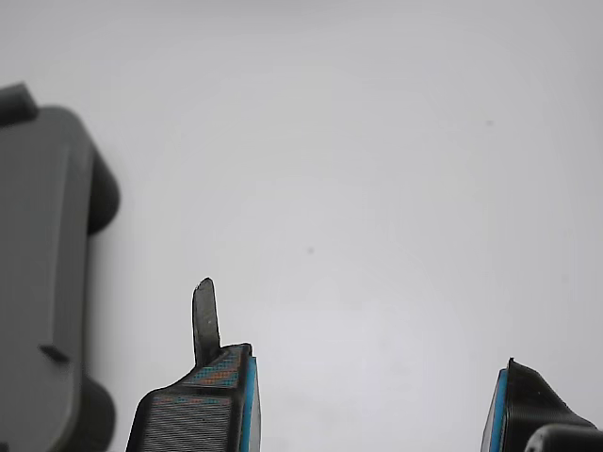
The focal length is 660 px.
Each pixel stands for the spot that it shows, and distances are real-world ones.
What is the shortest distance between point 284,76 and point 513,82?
0.131 m

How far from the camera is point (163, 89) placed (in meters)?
0.358

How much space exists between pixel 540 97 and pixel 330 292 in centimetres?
16.5

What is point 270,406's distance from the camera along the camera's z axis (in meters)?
0.278

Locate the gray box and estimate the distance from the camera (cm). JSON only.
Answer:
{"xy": [42, 274], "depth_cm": 25.2}

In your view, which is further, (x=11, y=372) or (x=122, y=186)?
(x=122, y=186)

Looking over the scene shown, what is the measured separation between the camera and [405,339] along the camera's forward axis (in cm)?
28.7

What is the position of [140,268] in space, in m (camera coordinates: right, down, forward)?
(-0.084, 0.014, 0.311)

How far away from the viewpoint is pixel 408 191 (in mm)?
318

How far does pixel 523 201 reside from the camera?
0.312 metres

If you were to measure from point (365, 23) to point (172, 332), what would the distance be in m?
0.212

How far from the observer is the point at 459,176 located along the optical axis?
0.320m

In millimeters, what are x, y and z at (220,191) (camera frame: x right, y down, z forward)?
(-46, -25, 325)

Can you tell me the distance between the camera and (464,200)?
314 mm

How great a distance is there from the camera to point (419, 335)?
28.7 centimetres

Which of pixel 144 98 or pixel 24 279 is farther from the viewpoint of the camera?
pixel 144 98
